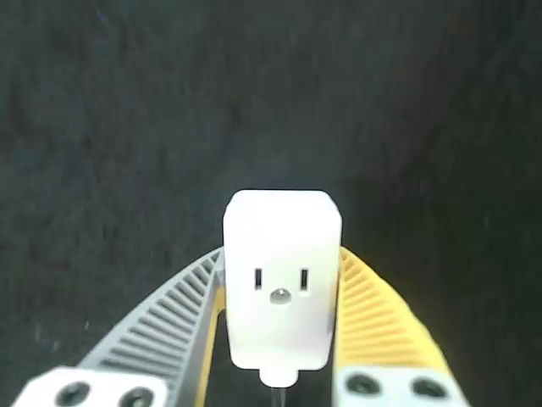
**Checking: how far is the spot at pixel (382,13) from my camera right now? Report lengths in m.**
Depth: 0.094 metres.

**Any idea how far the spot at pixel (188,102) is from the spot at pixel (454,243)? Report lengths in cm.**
About 8.5 centimetres apart.

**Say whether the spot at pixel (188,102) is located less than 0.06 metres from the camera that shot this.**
no

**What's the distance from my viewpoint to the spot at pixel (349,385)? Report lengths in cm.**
Estimated at 7.2 centimetres.

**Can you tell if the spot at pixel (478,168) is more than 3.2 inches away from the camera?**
yes

